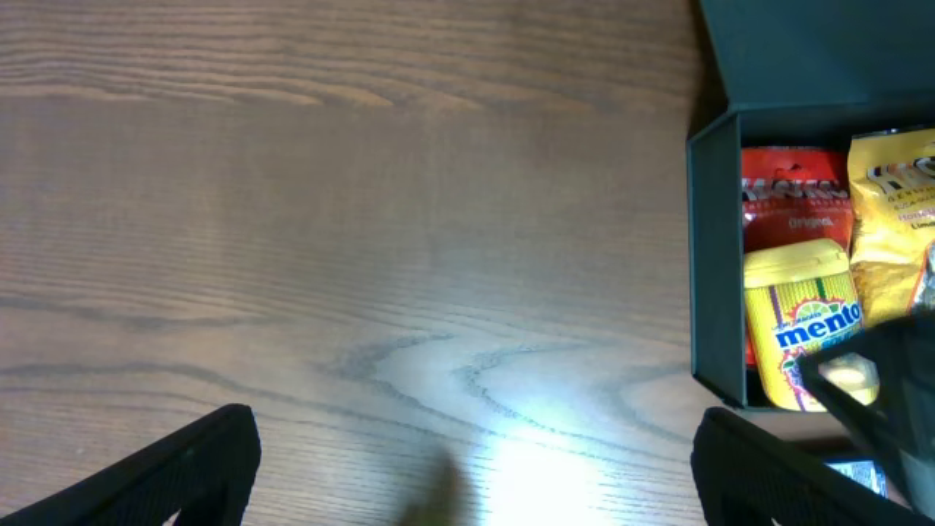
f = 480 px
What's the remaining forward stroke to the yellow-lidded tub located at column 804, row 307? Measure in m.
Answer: 0.153
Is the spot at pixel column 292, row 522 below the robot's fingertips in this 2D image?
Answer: yes
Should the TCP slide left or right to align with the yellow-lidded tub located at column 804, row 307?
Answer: right
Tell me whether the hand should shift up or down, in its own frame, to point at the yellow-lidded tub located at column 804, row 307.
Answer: down
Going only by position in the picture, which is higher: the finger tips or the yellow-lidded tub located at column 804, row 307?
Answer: the yellow-lidded tub located at column 804, row 307
